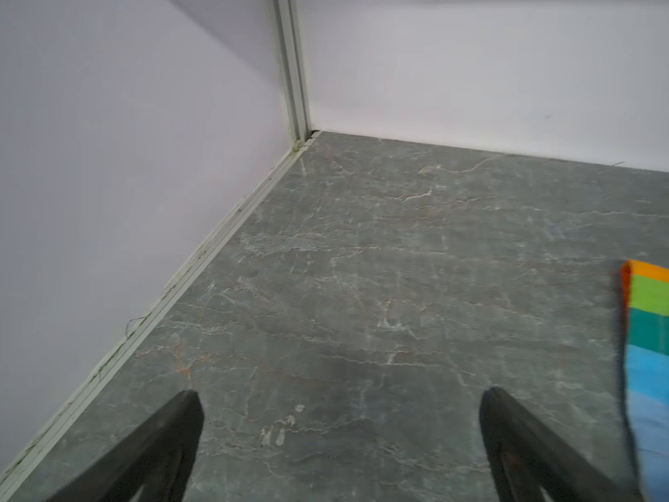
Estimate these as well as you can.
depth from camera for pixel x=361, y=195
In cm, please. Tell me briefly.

The photo places pixel x=361, y=195 at a depth of 38.2 cm.

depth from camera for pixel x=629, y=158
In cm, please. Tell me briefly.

The photo places pixel x=629, y=158 at a depth of 38.8 cm.

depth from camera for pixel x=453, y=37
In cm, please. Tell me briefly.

The photo places pixel x=453, y=37 at a depth of 38.6 cm.

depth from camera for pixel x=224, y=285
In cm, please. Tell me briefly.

The photo places pixel x=224, y=285 at a depth of 30.1 cm.

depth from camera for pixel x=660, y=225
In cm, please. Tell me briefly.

The photo places pixel x=660, y=225 at a depth of 30.3 cm.

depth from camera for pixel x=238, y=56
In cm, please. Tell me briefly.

The photo places pixel x=238, y=56 at a depth of 38.5 cm.

